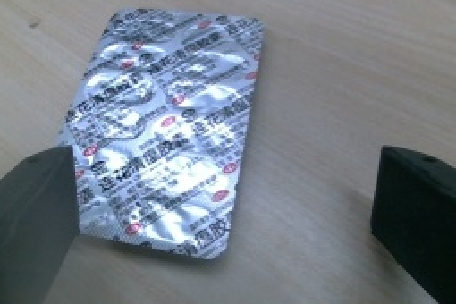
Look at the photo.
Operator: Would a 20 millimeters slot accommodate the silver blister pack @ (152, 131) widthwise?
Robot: no
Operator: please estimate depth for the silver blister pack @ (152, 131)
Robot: Maybe 4.8 inches.
